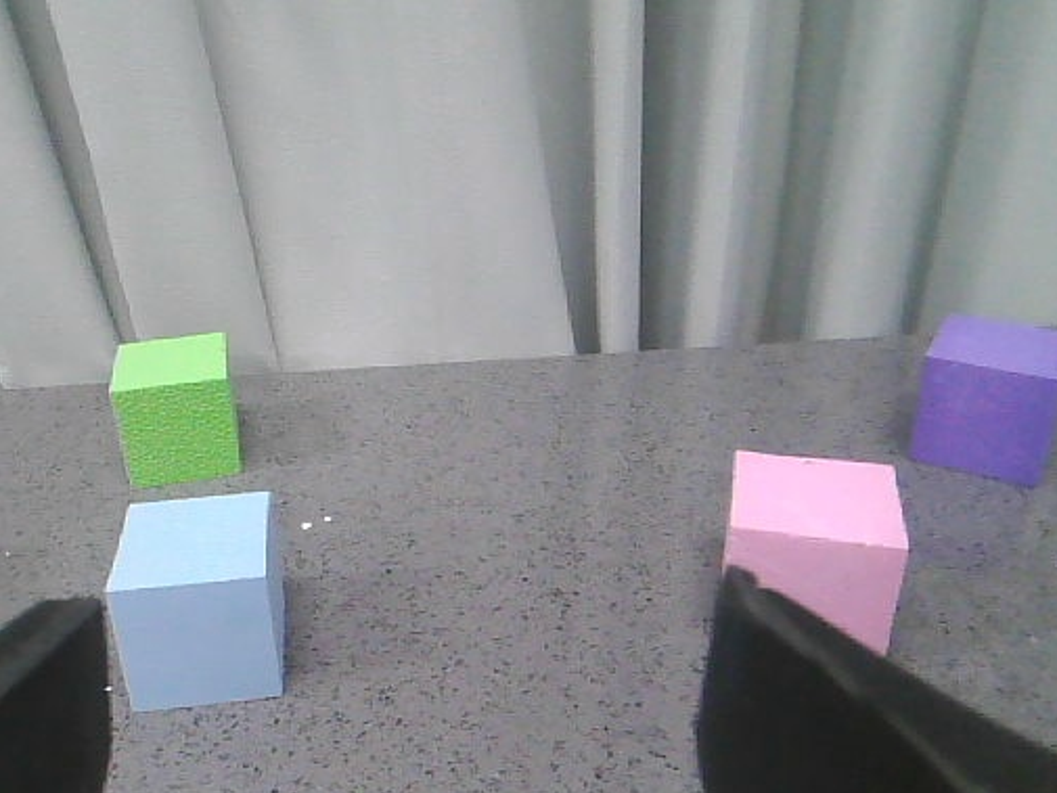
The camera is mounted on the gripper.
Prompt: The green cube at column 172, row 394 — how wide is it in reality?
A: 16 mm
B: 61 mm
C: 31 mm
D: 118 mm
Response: B: 61 mm

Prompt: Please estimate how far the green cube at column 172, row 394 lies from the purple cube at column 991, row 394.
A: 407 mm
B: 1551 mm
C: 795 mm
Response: A: 407 mm

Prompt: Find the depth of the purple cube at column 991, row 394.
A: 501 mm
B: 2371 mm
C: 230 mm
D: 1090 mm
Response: A: 501 mm

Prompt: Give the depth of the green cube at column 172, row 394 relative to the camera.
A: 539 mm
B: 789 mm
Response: A: 539 mm

